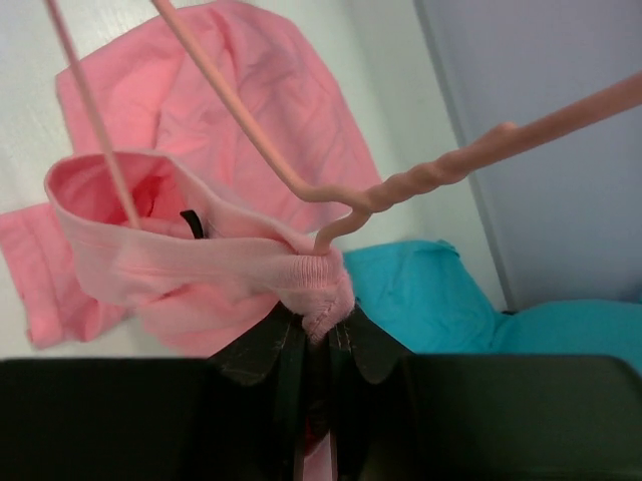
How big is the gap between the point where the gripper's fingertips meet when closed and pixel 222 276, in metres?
0.037

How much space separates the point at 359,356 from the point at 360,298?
0.440 m

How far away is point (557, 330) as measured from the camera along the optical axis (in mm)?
516

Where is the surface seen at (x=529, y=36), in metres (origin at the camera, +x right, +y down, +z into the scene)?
(0.261, -0.250, 0.482)

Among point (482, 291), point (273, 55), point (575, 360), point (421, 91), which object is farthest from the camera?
point (482, 291)

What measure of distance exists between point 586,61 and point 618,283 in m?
0.290

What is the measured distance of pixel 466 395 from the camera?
0.031 m

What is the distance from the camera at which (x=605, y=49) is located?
42.7 centimetres

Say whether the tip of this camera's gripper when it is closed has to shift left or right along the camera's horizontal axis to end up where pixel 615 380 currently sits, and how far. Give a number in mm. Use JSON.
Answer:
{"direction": "right", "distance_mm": 24}

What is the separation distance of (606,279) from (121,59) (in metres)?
0.647

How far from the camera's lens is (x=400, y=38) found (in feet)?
1.778

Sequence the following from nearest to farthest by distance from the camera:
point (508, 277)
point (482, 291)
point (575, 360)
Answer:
point (575, 360) → point (482, 291) → point (508, 277)

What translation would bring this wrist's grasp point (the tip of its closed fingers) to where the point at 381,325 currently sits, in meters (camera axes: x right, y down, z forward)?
(0.086, 0.094, 0.379)

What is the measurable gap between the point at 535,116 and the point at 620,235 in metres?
0.187

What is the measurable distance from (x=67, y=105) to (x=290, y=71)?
0.231 meters

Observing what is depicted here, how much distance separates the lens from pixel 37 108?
351mm

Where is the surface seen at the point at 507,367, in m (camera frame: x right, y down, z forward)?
(0.016, 0.011, 0.032)

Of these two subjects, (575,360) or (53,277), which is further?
(53,277)

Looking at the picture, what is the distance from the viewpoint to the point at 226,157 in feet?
1.390

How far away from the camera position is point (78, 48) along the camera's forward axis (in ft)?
1.200

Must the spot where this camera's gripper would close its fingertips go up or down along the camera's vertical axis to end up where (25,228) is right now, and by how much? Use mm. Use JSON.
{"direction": "up", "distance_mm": 30}

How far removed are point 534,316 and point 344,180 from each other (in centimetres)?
33.4

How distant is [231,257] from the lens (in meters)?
0.125

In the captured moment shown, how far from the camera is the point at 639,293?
0.505m

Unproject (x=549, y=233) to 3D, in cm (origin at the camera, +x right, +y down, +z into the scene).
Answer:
(34.0, -0.7, 57.5)

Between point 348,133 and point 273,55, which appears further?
point 348,133

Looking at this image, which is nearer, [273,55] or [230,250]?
[230,250]
